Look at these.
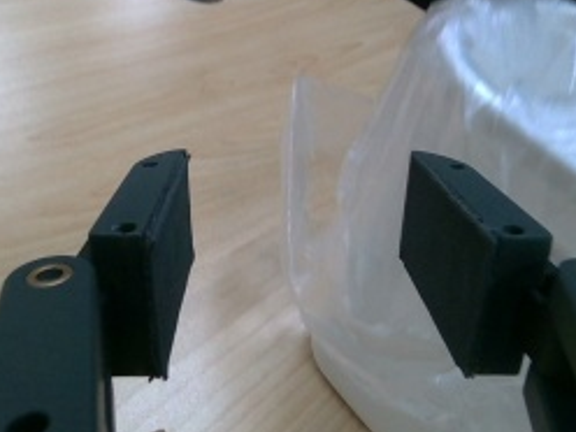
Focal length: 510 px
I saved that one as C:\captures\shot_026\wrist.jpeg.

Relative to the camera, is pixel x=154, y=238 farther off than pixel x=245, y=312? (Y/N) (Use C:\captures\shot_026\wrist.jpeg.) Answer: N.
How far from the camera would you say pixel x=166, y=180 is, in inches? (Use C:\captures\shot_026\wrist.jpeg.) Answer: 3.8 inches.
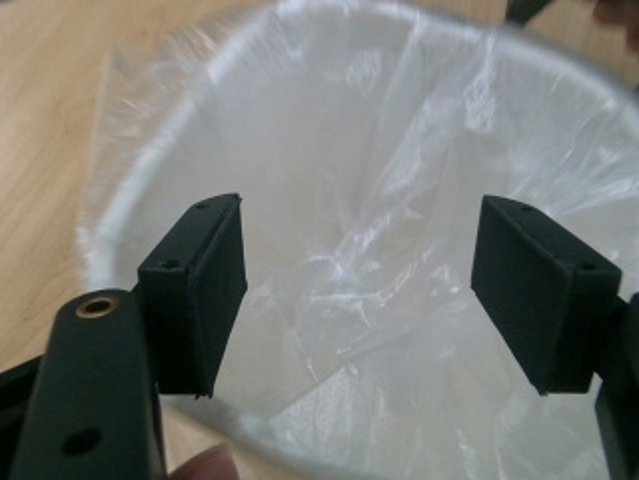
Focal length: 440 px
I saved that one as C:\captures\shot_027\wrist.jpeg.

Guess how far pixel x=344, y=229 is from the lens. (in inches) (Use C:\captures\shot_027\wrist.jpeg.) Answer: 7.6 inches.
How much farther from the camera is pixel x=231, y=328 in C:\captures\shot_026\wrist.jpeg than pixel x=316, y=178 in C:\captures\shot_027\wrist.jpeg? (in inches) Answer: 1.6 inches.
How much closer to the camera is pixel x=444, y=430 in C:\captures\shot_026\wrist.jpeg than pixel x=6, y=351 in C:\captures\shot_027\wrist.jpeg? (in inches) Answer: 1.7 inches.
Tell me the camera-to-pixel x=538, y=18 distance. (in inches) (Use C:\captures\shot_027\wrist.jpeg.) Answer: 13.6 inches.
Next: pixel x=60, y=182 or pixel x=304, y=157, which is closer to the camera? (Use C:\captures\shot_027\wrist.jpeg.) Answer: Pixel x=304, y=157.
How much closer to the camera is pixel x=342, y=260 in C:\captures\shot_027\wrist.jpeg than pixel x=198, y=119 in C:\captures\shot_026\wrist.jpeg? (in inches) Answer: 5.9 inches.
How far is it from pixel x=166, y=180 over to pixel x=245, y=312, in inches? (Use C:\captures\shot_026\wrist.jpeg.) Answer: 6.4 inches.
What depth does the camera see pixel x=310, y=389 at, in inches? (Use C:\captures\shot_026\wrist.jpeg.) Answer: 9.1 inches.
